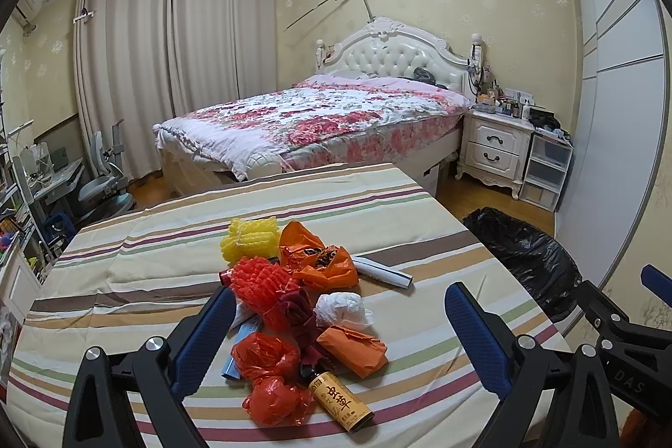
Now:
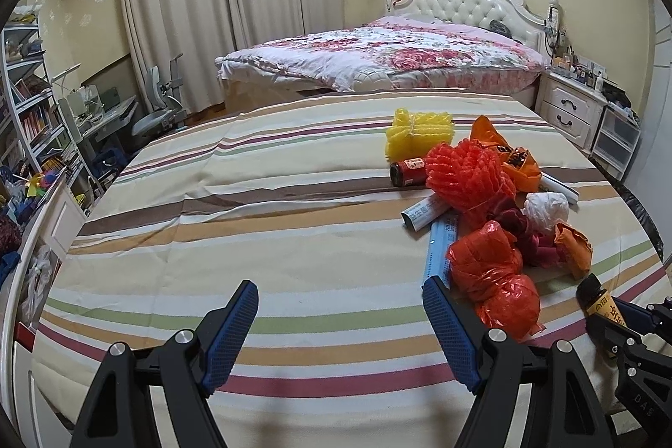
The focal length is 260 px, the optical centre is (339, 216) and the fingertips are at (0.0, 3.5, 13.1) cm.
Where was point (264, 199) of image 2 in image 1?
[140, 299]
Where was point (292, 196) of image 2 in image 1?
[157, 298]
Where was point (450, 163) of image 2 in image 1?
[240, 279]
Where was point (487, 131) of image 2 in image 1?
[300, 235]
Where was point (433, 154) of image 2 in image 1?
[234, 270]
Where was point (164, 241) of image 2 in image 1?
[84, 325]
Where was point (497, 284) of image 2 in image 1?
[254, 381]
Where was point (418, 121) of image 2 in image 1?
[246, 230]
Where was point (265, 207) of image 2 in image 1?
[140, 306]
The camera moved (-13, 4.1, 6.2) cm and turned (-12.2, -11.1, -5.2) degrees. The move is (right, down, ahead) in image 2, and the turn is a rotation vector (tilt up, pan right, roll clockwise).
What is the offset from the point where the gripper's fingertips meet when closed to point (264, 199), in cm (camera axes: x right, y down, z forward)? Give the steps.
Match in image 1: (140, 299)
Lens distortion: too large to triangulate
Depth by eye ≈ 23.9 cm
Right of the camera ≈ -7.2 cm
Down from the camera ≈ -1.6 cm
From the fingertips = (right, down, depth) - fingertips = (-7.2, -1.6, 23.9) - (0.0, 3.5, 13.1) = (-7.2, -5.1, 10.8) cm
Between the fingers? no
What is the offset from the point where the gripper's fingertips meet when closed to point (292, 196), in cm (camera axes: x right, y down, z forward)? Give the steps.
Match in image 1: (157, 298)
Lens distortion: too large to triangulate
Depth by eye ≈ 23.7 cm
Right of the camera = (x - centre x) × depth / focal length = (292 - 339) × 23.7 / 260 = -4.3 cm
Down from the camera = (y - centre y) × depth / focal length = (196 - 216) × 23.7 / 260 = -1.8 cm
From the fingertips = (right, down, depth) - fingertips = (-4.3, -1.8, 23.7) - (0.0, 3.5, 13.1) = (-4.3, -5.3, 10.6) cm
Between the fingers? no
